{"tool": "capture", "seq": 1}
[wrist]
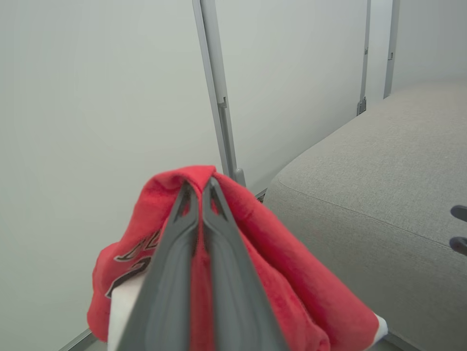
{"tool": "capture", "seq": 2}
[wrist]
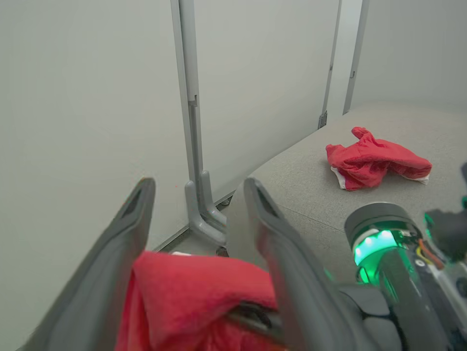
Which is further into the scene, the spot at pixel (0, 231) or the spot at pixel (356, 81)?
the spot at pixel (356, 81)
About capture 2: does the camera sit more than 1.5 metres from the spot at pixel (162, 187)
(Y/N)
N.
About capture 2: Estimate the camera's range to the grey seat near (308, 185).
0.521 metres.
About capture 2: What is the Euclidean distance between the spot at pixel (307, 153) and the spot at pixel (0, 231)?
That's roughly 0.697 metres.
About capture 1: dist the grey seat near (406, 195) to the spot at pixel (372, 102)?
approx 1.158 metres
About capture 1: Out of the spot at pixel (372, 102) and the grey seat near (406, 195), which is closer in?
Pretty sure it's the grey seat near (406, 195).
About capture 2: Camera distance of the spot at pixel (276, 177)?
I'd estimate 0.564 metres.
